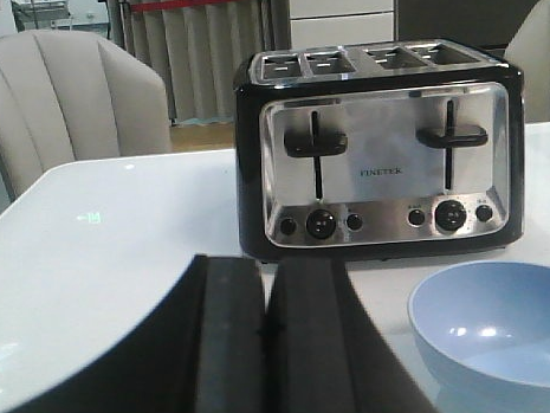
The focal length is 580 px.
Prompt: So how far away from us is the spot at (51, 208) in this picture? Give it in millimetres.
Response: 746

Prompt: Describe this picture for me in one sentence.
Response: A black and silver toaster and a pale blue bowl sit on a white table, with dark gripper fingers in the foreground and upholstered chairs behind.

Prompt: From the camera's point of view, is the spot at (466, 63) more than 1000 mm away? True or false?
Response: false

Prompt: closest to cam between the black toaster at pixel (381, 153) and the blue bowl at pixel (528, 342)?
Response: blue bowl

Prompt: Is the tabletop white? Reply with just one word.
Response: Yes

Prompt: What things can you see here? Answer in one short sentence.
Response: I can see a four-slot toaster, a light blue bowl, a white table, padded chairs and a grey curtain.

